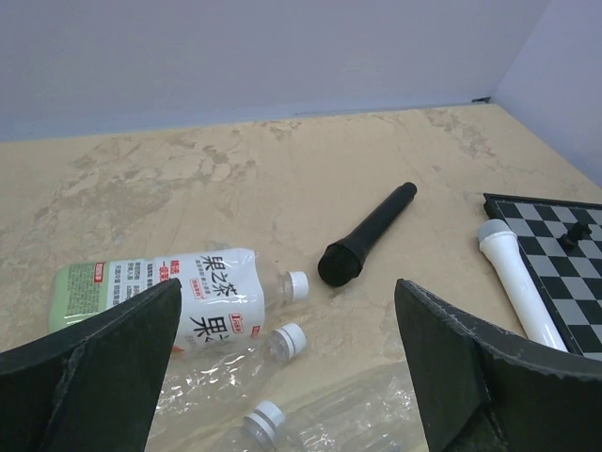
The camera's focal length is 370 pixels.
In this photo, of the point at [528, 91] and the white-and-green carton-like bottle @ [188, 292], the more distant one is the point at [528, 91].
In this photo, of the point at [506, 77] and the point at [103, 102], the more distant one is the point at [506, 77].
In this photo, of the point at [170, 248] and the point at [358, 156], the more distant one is the point at [358, 156].
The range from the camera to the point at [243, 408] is 332 mm.
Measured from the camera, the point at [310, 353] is 381 mm away.
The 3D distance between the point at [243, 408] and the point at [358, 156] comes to 433 mm.
